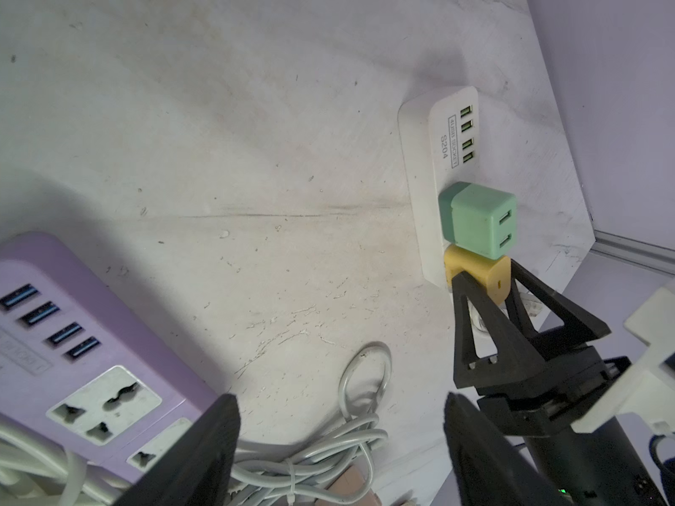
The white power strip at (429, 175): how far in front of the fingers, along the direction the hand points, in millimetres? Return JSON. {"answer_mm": 154}
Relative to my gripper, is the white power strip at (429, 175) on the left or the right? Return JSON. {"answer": "right"}
